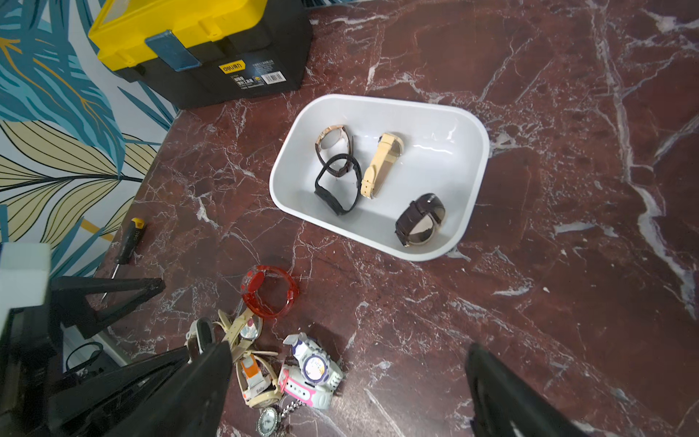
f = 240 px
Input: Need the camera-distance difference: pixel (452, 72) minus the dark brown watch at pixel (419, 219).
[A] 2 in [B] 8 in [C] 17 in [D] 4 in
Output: [D] 4 in
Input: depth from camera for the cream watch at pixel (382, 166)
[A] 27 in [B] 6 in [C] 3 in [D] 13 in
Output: [D] 13 in
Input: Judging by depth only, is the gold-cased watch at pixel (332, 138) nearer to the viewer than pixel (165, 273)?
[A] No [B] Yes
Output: [B] Yes
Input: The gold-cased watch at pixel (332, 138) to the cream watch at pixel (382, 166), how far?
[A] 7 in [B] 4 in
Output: [B] 4 in
